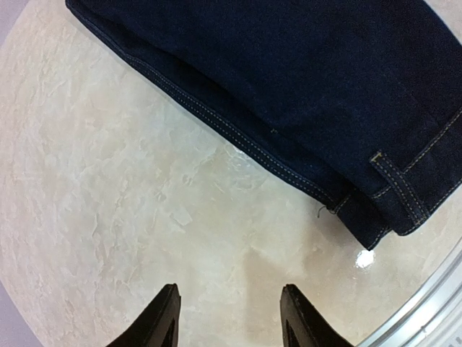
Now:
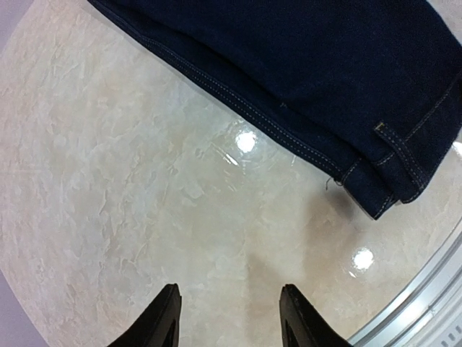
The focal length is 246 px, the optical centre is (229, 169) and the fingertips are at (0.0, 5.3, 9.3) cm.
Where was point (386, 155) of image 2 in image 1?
[381, 189]
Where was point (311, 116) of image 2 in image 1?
[303, 143]
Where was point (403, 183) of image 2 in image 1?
[398, 217]
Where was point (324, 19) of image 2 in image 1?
[319, 33]
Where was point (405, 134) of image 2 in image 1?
[405, 163]
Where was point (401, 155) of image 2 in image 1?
[397, 190]
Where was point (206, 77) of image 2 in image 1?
[192, 100]
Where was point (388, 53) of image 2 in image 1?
[389, 72]
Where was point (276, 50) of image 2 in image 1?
[266, 72]
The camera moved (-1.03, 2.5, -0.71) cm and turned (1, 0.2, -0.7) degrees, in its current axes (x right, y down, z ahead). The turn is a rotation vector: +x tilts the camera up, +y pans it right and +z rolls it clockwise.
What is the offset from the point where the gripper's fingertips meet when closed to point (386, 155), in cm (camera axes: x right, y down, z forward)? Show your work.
Same point in image 1: (381, 189)
Lens distortion: too large to triangulate
Depth: about 14.5 cm
Right of the camera: about 10.8 cm
Down from the camera: about -1.0 cm
Offset = (right, down, depth) - fingertips = (10.8, -1.0, 14.5) - (0.0, 5.3, 9.3) = (10.8, -6.3, 5.2) cm
Is that point where the fingertips would close? no
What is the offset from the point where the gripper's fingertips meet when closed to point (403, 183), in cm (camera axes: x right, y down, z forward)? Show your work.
Same point in image 1: (398, 217)
Lens distortion: too large to triangulate
Depth: about 14.1 cm
Right of the camera: about 12.1 cm
Down from the camera: about 0.9 cm
Offset = (right, down, depth) - fingertips = (12.1, 0.9, 14.1) - (0.0, 5.3, 9.3) = (12.1, -4.4, 4.8) cm
Is that point where the fingertips would close? no
